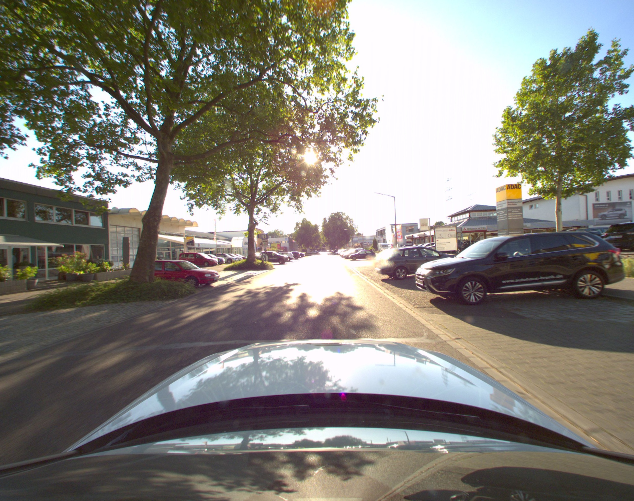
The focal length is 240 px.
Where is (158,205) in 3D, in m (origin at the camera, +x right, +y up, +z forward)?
(-6.93, 1.82, 10.09)

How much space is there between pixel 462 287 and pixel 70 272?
69.9 feet

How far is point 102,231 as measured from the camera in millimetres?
21048

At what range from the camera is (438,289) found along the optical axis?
6077 millimetres

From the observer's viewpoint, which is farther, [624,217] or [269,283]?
[624,217]

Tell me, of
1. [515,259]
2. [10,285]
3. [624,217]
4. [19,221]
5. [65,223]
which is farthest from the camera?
[624,217]

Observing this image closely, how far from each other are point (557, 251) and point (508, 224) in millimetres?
14682

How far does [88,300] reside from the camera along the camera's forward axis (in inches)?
319

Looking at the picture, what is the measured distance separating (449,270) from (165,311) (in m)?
8.11

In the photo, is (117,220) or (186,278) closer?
(186,278)

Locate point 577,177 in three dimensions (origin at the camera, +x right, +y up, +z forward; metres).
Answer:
(19.45, 5.36, 18.05)

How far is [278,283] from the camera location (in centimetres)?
1209

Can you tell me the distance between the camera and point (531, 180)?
1644cm

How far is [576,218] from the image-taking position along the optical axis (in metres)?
33.0

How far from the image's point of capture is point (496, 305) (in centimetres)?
568

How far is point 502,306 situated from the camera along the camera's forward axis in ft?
18.4

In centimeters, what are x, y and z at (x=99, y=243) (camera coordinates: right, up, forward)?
(-1936, 53, 2074)

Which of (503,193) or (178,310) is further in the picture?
(503,193)

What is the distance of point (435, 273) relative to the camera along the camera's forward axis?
634 cm

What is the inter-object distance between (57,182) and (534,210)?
56.0 m

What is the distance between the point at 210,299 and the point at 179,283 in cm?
258

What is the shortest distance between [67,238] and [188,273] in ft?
47.4

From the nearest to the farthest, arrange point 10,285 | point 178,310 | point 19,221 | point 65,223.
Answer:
1. point 178,310
2. point 10,285
3. point 19,221
4. point 65,223
